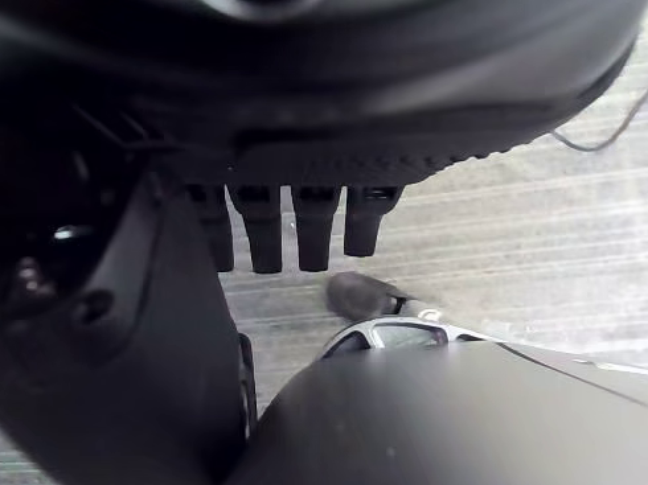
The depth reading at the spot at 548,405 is 0.091 m.
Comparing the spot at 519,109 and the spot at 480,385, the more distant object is the spot at 480,385.
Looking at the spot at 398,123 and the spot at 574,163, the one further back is the spot at 574,163.
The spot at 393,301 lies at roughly 0.507 m from the camera.
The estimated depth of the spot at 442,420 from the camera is 0.079 m.
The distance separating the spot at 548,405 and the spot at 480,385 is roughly 0.014 m.
